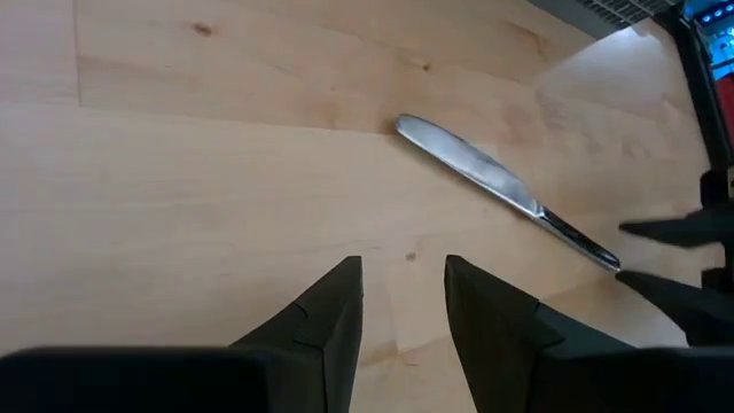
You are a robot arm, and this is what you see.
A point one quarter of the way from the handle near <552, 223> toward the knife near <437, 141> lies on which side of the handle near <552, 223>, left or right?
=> left
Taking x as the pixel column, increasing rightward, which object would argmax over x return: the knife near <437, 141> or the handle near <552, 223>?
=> the handle
